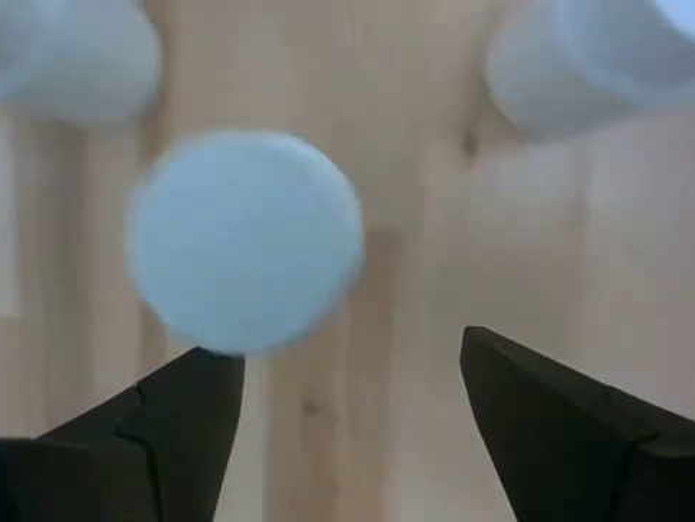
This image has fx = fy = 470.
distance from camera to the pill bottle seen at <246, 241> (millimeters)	72
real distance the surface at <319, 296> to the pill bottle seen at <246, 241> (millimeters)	14
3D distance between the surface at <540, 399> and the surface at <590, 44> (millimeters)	60
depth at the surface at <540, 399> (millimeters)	78
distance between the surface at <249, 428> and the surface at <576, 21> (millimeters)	137
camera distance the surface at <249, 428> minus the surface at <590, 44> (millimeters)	68
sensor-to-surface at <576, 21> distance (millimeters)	83
